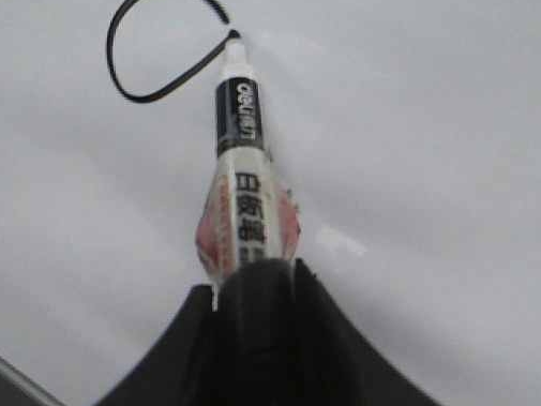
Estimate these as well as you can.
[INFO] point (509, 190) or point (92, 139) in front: point (509, 190)
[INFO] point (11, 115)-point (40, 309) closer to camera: point (11, 115)
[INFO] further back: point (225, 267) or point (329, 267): point (329, 267)
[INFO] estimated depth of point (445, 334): 199 millimeters
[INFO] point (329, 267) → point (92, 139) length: 119 millimeters
